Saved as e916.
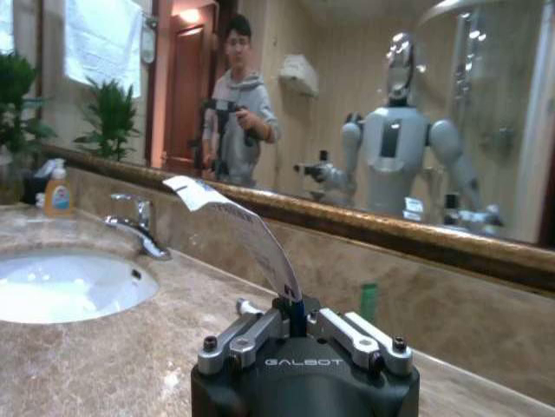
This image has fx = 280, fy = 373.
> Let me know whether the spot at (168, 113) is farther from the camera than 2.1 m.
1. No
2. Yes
2. Yes
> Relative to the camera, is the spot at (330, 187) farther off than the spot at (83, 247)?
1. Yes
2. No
1. Yes
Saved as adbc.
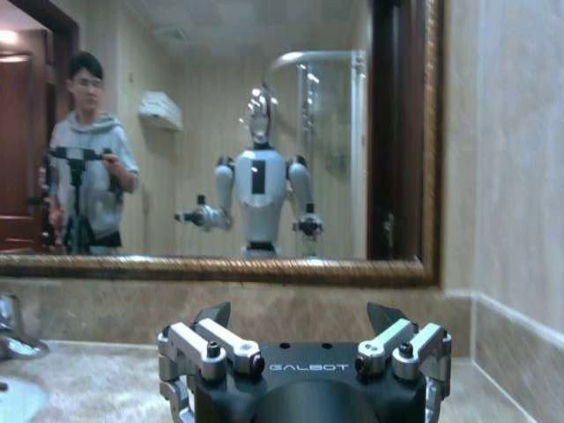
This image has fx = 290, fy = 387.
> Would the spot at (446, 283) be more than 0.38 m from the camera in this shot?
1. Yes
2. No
1. Yes
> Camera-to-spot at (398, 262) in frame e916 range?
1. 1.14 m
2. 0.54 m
2. 0.54 m
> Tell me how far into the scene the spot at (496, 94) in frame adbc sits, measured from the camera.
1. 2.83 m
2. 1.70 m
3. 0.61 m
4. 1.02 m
3. 0.61 m
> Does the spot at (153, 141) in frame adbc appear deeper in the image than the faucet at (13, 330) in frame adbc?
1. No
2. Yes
2. Yes
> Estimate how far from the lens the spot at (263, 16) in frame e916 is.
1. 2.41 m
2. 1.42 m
1. 2.41 m
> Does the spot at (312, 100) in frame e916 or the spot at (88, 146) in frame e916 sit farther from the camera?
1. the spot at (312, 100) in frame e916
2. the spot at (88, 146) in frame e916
1. the spot at (312, 100) in frame e916
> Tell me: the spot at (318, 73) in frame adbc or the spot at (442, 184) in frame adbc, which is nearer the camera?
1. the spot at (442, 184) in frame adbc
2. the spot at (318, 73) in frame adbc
1. the spot at (442, 184) in frame adbc
